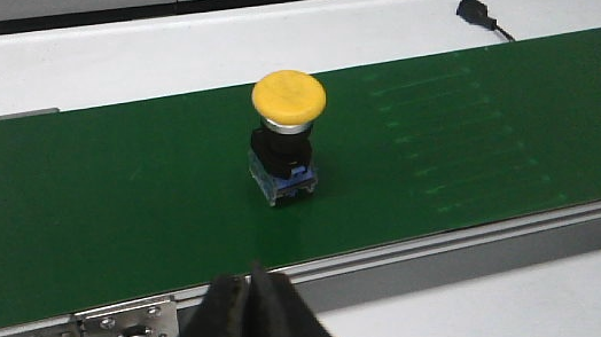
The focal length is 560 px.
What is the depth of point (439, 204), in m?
0.342
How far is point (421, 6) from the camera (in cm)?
58.4
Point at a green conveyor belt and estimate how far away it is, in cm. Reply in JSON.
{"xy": [68, 212], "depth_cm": 33.4}
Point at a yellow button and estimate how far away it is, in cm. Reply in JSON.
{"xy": [289, 98], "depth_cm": 28.2}
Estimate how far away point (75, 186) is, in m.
0.346
